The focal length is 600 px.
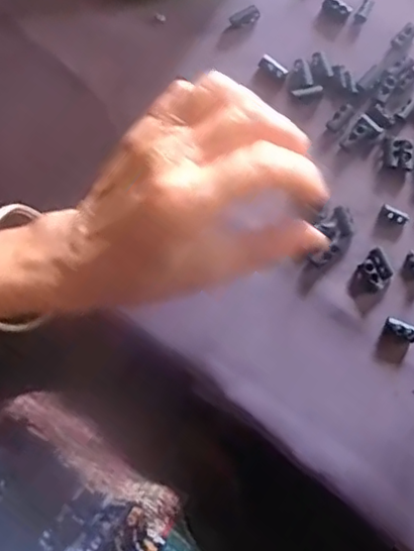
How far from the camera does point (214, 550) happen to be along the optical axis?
2.151 feet

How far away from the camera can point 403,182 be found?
346 millimetres

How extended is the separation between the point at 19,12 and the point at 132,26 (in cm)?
7.1

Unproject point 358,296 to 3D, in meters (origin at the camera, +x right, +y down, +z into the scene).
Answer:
(0.088, 0.011, 0.347)

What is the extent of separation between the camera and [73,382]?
0.66 meters

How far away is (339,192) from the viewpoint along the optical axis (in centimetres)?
34.9

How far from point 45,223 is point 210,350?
4.62 inches

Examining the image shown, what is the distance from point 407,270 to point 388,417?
3.21 inches

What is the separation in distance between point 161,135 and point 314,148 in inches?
5.08

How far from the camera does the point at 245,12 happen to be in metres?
0.35

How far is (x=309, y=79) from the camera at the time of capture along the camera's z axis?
347 mm

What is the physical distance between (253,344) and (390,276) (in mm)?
87

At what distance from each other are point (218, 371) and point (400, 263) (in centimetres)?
12.0

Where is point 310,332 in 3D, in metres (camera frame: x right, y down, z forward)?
(0.059, 0.031, 0.348)

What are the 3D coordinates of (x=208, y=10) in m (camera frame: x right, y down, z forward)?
(0.001, -0.166, 0.355)

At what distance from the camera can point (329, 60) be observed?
347mm

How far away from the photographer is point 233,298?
350 millimetres

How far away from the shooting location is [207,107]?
0.26m
